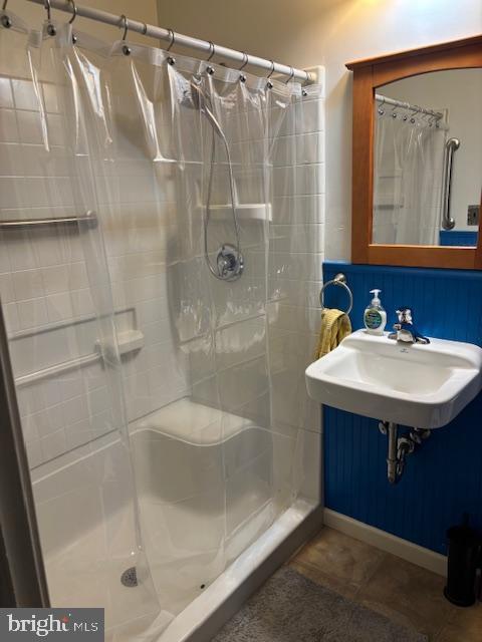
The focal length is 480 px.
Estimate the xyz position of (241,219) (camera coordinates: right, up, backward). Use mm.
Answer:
(2, 358, -1695)

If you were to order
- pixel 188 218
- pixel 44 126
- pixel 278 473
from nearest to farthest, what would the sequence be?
pixel 44 126 → pixel 188 218 → pixel 278 473

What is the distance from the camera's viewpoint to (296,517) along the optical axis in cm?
209

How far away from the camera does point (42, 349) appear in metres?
1.49

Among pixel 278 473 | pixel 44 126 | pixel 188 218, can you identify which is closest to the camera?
pixel 44 126

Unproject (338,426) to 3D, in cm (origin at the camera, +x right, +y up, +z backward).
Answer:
(42, -46, -208)

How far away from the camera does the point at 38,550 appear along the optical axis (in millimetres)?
547

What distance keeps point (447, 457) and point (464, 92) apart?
1.28 metres

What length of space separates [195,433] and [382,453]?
782 mm

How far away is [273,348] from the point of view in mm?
1955

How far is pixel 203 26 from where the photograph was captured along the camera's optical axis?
2076 millimetres

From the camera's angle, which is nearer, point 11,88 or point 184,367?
point 11,88

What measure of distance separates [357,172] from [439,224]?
13.9 inches

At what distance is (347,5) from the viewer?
1.68 metres

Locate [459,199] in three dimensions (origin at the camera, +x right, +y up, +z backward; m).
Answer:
(0.73, 0.41, -1.62)

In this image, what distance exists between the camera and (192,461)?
69.7 inches

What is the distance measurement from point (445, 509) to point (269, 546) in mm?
699

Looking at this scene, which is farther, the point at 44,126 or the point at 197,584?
the point at 197,584

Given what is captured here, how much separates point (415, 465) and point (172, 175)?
1.42m

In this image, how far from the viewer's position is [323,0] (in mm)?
1729

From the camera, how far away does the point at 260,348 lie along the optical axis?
188 cm

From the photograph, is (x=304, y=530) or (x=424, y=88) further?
(x=304, y=530)

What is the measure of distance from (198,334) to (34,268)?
57 cm
